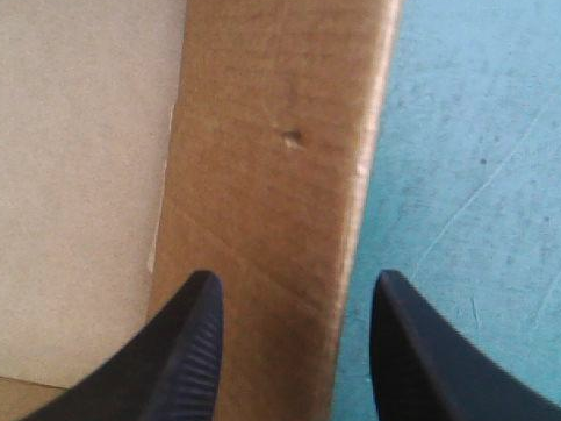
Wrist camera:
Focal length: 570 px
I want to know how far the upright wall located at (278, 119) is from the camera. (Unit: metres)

about 0.128 m

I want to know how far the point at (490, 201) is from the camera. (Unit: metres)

about 0.211 m

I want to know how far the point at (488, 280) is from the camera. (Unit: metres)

about 0.216 m

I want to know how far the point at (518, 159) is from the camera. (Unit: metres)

about 0.208 m

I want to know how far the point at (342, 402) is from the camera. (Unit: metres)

about 0.227 m

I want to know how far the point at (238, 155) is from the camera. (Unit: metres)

about 0.149 m

